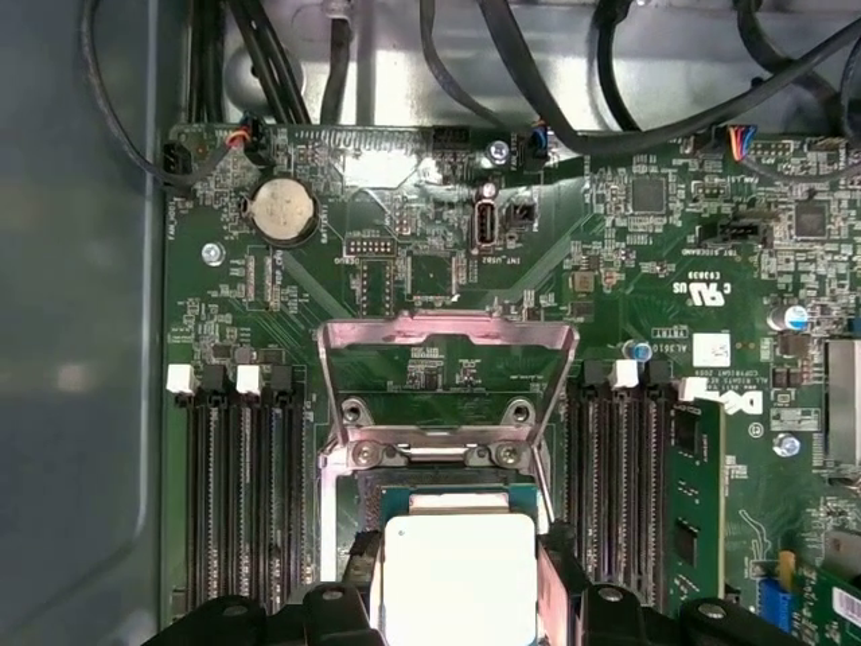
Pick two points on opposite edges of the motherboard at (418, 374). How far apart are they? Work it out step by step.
Physical size ≈ 21.9 cm
Edges: (166, 374), (828, 374)
Apparent size = 828 − 166 = 662 px
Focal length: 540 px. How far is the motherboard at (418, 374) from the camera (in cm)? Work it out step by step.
Depth = focal length × physical size ÷ apparent size = 540 × 21.9 ÷ 662 = 17.9 cm
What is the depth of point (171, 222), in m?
0.176
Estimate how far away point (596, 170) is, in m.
0.183
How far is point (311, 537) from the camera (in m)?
0.175
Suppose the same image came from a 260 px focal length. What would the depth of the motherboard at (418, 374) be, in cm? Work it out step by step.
Depth = focal length × physical size ÷ apparent size = 260 × 21.9 ÷ 662 = 8.6 cm
